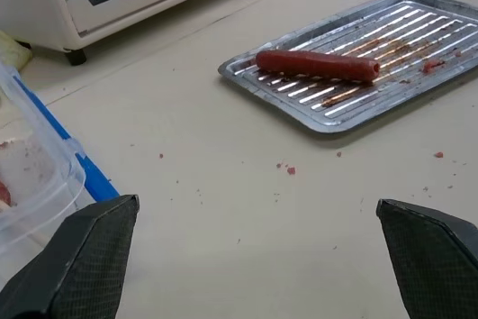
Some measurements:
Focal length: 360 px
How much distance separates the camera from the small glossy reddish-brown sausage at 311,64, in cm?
Around 26.7 centimeters.
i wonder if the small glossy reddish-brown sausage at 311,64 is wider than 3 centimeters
no
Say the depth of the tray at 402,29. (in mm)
312 millimeters.
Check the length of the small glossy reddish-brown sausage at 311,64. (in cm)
It's 9.7 centimeters long.
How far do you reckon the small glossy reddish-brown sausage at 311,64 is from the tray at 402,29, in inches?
About 4.5 inches, straight-line.
